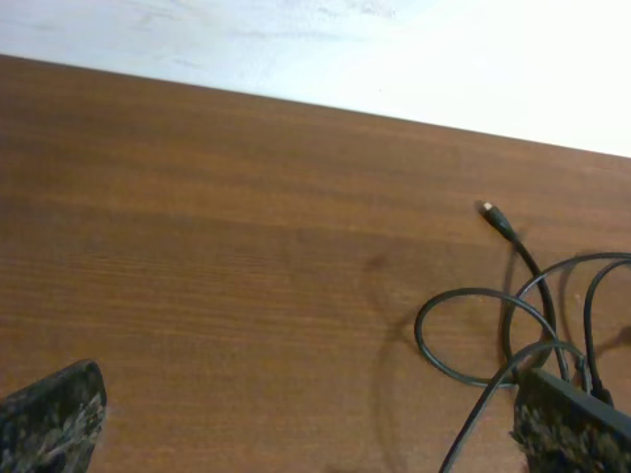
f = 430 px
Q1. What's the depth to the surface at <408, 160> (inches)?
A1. Maybe 17.7 in.

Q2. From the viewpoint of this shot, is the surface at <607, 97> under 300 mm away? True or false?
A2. false

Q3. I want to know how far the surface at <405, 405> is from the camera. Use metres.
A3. Close to 0.333 m.

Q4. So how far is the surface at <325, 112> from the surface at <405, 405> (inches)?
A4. About 11.7 in.

